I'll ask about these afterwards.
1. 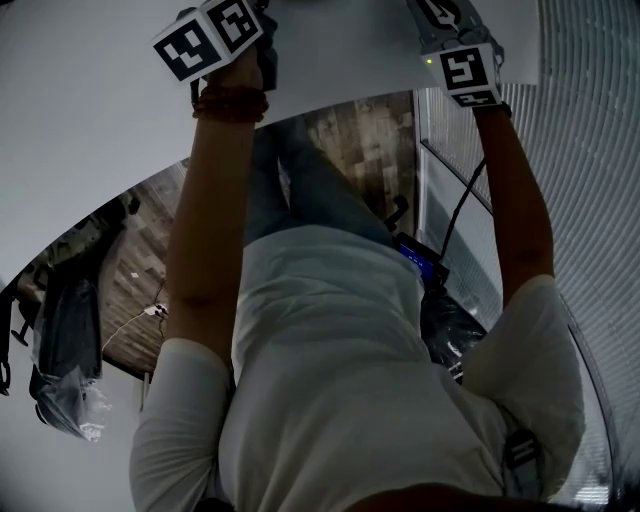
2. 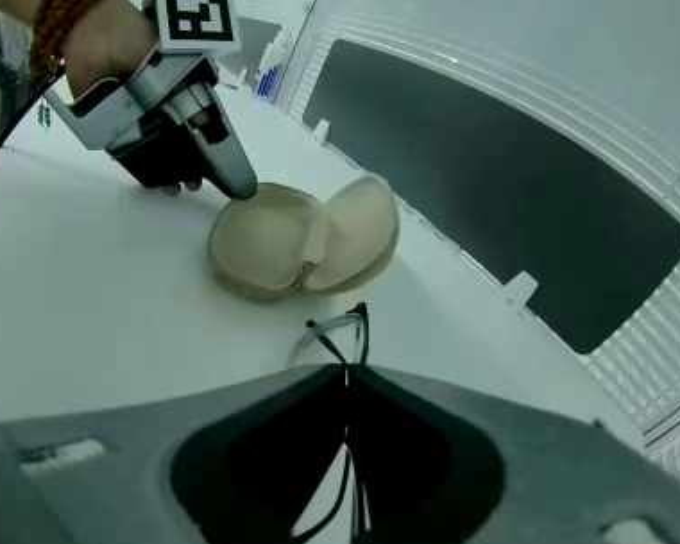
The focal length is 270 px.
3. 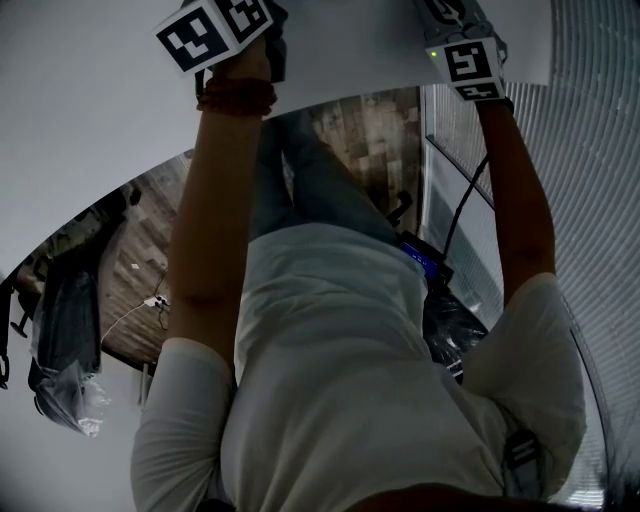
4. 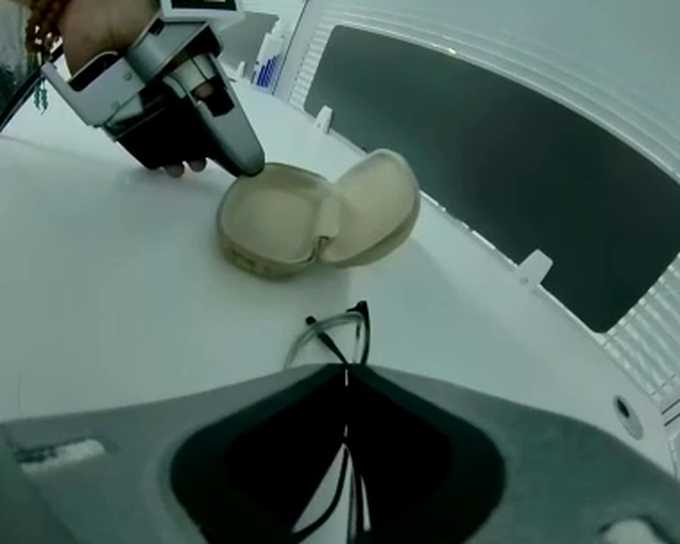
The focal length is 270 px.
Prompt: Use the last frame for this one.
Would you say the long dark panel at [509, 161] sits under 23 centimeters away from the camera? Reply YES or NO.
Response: NO

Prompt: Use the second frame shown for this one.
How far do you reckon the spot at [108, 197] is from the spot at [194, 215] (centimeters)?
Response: 9 centimeters

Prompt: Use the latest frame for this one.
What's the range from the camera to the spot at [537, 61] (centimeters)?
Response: 27 centimeters

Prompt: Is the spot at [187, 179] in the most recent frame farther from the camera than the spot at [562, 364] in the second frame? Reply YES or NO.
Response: NO

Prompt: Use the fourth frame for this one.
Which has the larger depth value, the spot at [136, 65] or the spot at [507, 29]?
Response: The spot at [507, 29]

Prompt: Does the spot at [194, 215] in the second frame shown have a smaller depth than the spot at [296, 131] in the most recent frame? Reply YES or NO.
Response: YES

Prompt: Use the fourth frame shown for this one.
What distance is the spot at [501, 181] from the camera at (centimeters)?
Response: 34 centimeters

